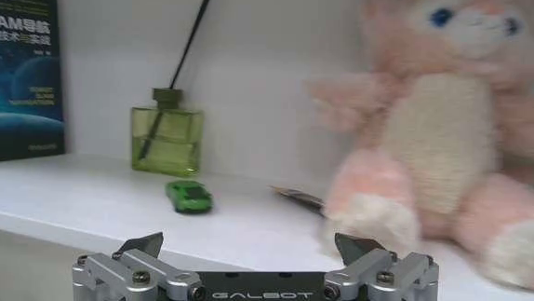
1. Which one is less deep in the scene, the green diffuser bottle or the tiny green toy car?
tiny green toy car
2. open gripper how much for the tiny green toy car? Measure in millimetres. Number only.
46
